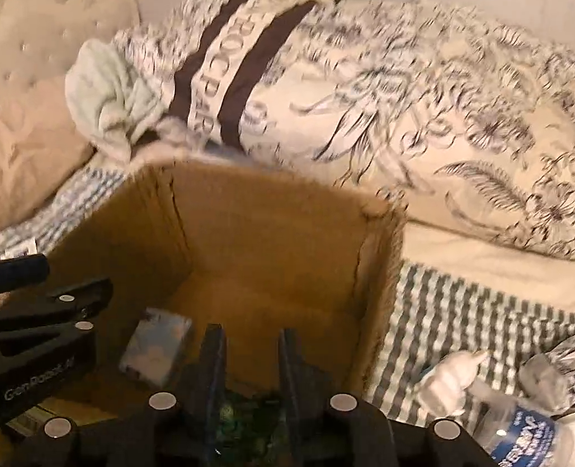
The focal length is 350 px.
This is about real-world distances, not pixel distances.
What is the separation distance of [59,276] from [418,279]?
366 millimetres

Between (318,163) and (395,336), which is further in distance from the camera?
(318,163)

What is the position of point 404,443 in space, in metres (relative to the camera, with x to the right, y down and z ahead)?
(0.029, 0.048, 0.067)

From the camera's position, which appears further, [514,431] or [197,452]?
[514,431]

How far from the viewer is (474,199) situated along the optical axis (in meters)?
0.392

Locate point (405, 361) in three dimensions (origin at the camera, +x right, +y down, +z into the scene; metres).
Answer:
(0.117, 0.122, 0.307)

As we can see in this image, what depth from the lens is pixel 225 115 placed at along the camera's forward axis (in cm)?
45.4

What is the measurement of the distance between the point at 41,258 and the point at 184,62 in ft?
1.318

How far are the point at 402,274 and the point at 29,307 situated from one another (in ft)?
1.208

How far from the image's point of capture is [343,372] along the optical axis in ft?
0.967

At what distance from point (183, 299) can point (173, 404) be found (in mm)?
299

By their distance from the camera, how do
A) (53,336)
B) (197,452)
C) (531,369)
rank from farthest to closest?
(531,369)
(53,336)
(197,452)

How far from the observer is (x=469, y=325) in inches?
13.27

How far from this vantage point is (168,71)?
0.471 metres

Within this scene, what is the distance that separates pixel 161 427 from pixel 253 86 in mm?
444

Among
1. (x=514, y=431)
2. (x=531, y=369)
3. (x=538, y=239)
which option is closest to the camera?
(x=514, y=431)

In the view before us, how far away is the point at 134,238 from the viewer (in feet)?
0.967

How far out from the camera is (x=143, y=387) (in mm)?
276

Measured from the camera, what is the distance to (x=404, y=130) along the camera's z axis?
404mm

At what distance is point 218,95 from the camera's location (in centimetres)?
45.0

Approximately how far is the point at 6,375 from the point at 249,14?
0.520 m

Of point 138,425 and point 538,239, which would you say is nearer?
point 138,425

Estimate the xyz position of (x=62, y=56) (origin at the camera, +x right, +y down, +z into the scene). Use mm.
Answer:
(-864, -721, 1024)
